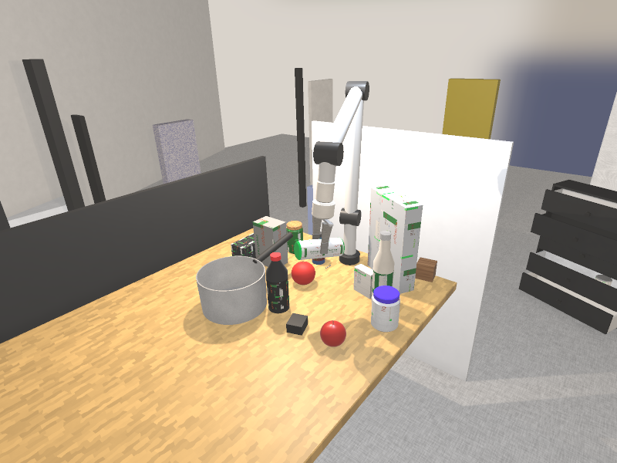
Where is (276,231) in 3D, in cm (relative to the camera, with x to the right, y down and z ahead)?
(-10.9, -0.1, 132.3)

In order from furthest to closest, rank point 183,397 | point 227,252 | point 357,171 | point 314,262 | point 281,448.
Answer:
point 227,252 → point 314,262 → point 357,171 → point 183,397 → point 281,448

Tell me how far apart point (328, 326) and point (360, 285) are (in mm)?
261

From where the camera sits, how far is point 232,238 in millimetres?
1612

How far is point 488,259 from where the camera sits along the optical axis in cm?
154.6

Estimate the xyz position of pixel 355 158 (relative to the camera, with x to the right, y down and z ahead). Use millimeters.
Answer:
(154, -236, 1263)

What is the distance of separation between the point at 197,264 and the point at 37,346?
53.4 centimetres

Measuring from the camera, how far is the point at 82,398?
87.7 cm

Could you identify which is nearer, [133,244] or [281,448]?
[281,448]

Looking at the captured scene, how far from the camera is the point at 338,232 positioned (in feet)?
6.566

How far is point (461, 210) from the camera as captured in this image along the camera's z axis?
1.547m

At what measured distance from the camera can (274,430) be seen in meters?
0.792

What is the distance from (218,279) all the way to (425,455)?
1.046 metres

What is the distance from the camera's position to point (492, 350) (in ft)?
6.544

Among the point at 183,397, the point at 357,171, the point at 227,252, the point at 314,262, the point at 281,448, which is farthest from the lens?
the point at 227,252

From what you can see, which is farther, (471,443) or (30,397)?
(471,443)

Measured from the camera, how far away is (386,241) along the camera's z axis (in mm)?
1084

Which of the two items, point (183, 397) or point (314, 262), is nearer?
point (183, 397)

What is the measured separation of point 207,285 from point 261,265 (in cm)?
18.2

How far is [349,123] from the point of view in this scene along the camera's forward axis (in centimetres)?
107.3

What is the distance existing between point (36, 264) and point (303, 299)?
0.755 metres

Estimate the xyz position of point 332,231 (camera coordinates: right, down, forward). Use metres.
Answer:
(0.126, 0.002, 2.023)

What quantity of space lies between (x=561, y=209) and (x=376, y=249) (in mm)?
1463
